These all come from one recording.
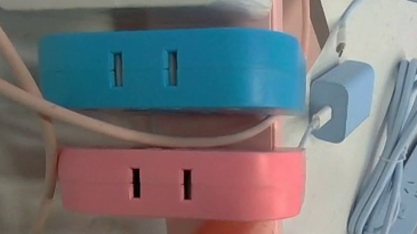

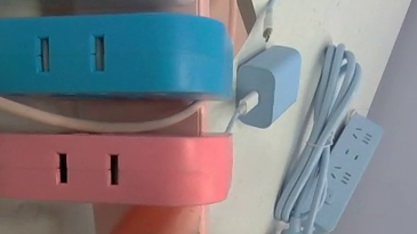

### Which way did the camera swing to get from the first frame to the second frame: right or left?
right

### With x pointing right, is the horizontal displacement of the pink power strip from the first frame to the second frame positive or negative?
negative

